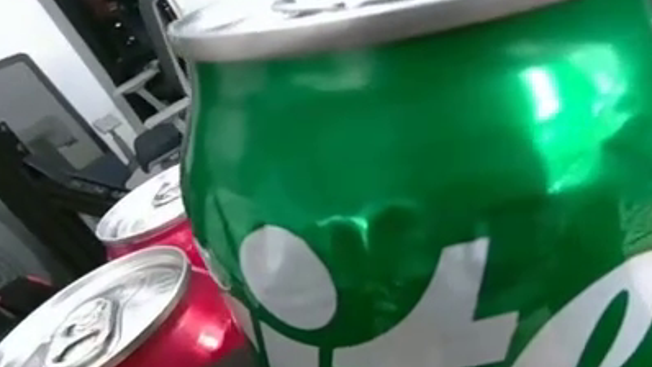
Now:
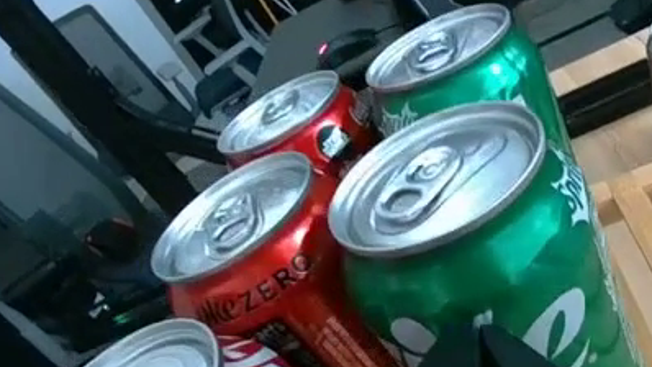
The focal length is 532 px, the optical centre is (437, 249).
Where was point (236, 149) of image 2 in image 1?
[118, 237]
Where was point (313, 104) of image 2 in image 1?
hidden
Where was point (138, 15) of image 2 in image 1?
[78, 66]
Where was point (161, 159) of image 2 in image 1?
[73, 221]
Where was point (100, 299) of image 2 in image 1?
out of view
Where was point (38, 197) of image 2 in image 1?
out of view
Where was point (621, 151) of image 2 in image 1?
hidden
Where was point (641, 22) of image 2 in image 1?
hidden
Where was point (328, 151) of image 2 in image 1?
hidden
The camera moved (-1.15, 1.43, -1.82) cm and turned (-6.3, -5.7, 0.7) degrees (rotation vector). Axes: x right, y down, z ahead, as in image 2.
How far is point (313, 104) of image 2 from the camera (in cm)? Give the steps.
Same point in image 1: hidden, so can't triangulate
Estimated depth ≈ 19.6 cm
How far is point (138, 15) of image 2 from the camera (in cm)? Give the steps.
Same point in image 1: (78, 66)
Lens distortion: small
Corrected for the turn = (78, 66) rotated by (6.3, 5.7, -0.7) degrees = (135, 15)
Shift in x = 135 - 138 = -3 px, too small to triangulate
Estimated depth ≈ 283.1 cm
